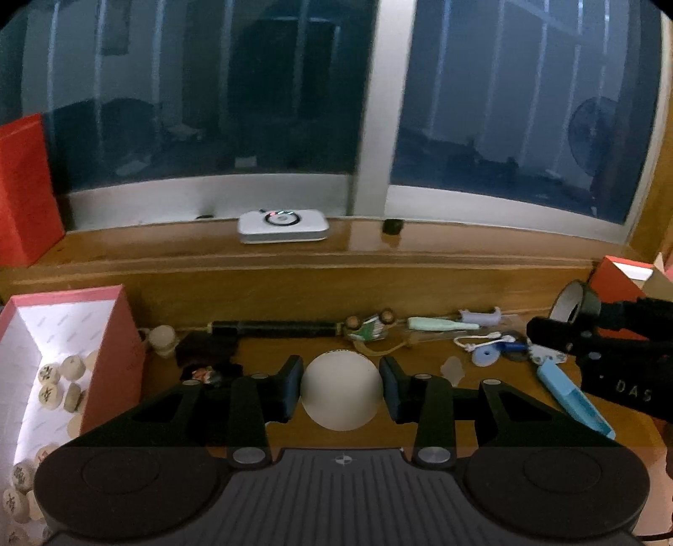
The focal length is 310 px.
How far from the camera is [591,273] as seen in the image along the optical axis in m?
0.424

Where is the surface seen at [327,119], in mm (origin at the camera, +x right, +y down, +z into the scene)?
(-20, -214, 356)

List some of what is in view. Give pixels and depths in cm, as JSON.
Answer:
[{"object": "open pink cardboard box", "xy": [114, 336], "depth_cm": 21.3}, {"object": "brown wooden desk", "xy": [397, 437], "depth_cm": 26.3}, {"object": "smooth white ball", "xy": [342, 392], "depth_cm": 12.4}]

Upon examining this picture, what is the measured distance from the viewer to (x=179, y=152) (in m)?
0.348

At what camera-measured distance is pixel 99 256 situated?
0.925 feet

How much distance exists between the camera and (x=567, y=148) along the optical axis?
15.86 inches

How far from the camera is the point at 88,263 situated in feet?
0.881

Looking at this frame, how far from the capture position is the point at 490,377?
32.7 cm

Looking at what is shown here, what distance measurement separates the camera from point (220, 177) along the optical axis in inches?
14.86

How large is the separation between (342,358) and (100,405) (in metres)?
0.187

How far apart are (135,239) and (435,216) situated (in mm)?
404

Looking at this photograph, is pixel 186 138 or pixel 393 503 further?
pixel 186 138

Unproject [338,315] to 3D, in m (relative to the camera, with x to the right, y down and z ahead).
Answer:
(-0.006, 0.031, 0.361)

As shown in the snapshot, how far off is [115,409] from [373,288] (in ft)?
0.939

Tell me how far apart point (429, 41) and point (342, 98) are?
0.139 m

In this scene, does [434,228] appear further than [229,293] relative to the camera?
Yes

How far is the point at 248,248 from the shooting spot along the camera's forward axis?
0.319 metres

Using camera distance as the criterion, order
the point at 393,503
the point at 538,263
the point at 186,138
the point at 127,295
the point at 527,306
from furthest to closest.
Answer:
the point at 527,306 > the point at 538,263 > the point at 186,138 > the point at 127,295 > the point at 393,503
